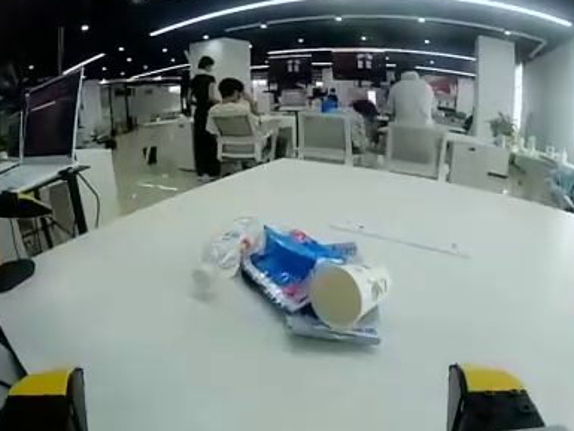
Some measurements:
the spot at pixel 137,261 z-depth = 49.9 centimetres
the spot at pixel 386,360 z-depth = 30.4 centimetres
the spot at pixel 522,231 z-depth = 64.0 centimetres
